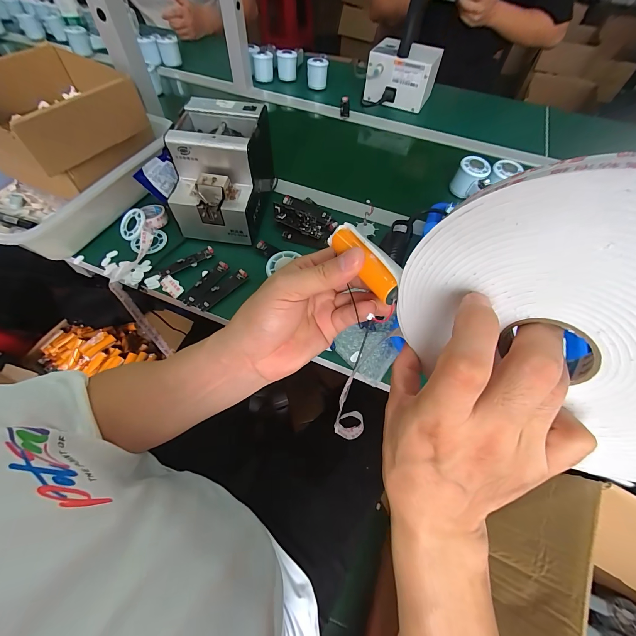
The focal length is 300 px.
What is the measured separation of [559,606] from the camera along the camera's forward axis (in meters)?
0.312

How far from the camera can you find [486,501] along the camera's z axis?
17.6 cm

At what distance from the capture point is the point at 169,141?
1.421ft

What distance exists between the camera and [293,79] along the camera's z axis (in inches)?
34.43

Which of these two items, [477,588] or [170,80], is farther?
[170,80]

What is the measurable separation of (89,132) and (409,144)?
740 mm

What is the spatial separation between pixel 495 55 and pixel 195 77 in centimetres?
104.6

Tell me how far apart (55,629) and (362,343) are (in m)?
0.352

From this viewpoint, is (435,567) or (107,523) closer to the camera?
(435,567)

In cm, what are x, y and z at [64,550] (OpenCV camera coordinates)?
(-15.0, 13.7, 17.8)

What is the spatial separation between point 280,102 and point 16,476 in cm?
93.4

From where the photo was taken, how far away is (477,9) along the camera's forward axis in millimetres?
905

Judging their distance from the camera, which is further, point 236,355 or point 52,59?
point 52,59

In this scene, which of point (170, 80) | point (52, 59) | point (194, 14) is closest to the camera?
point (52, 59)

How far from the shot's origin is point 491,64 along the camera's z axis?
1115mm

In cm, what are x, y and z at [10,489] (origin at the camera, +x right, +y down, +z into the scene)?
(-18.9, 10.5, 18.5)

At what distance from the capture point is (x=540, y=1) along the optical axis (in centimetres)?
89.0

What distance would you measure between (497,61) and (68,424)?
5.212ft

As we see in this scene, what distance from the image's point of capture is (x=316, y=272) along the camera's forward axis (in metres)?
0.222

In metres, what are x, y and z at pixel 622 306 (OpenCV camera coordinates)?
(0.125, -0.005, 0.124)

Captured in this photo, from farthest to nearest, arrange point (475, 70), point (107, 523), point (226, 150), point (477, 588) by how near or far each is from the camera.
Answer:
point (475, 70) → point (226, 150) → point (107, 523) → point (477, 588)

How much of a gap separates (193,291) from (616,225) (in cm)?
46.4

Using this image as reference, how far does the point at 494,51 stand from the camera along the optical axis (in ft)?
3.513
